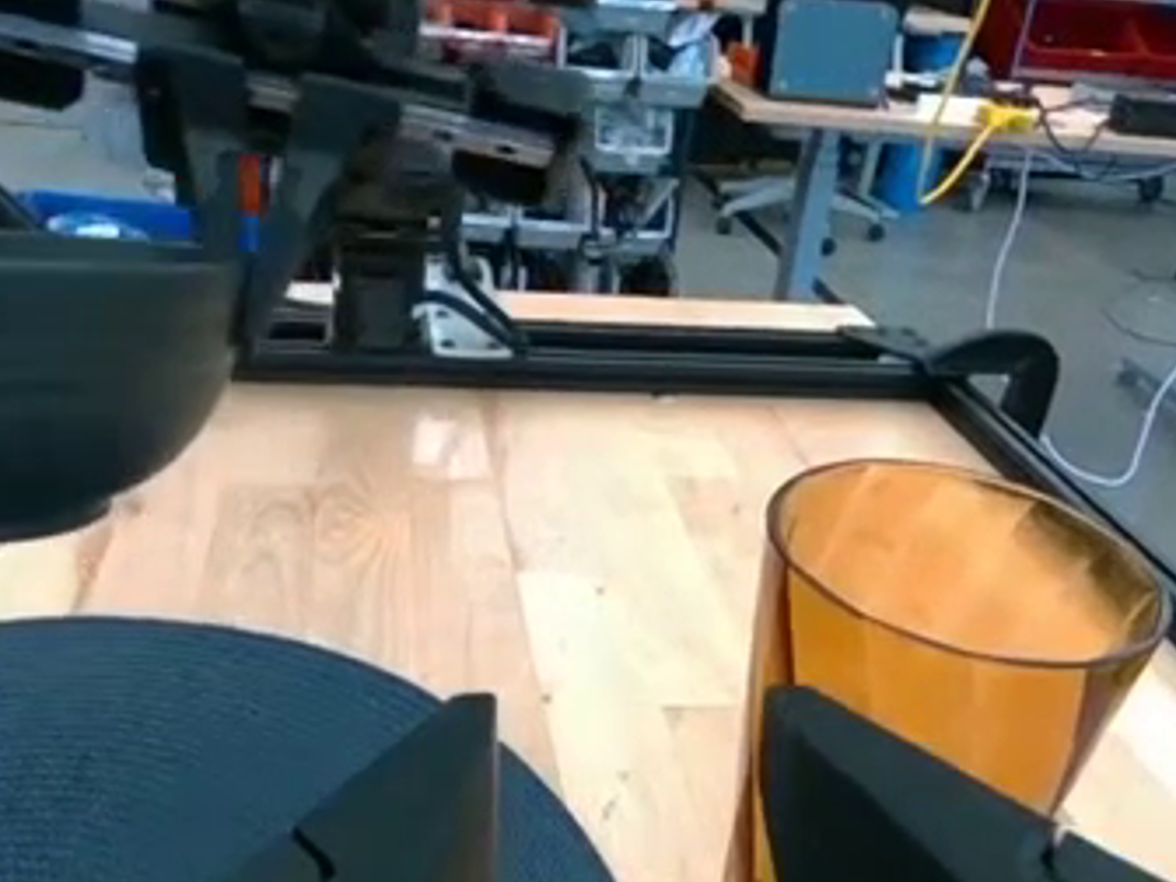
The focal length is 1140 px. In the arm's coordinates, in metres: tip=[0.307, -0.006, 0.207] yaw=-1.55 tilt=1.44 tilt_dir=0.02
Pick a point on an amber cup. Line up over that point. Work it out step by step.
Amber cup: pixel (967, 614)
Where the gripper would land: below the image
Gap right in the image ≈ 0.111 m
Gap up in the image ≈ 0.163 m
Image right, in the arm's axes = (cos(yaw), sin(yaw)) = (cos(-1.55), sin(-1.55)) = (0.021, -1.000)
Image up, in the arm's axes = (-sin(yaw), cos(yaw)) = (1.000, 0.021)
Move = gap right · image right + gap up · image up = 0.111 · (0.021, -1.000) + 0.163 · (1.000, 0.021) = (0.165, -0.108) m
Target = tip + move = (0.307, -0.006) + (0.165, -0.108) = (0.472, -0.114) m
Distance to move = √(0.165² + (-0.108)²) = 0.197 m
Lined up already (within 0.02 m)? 0.197 ≥ 0.02, so no
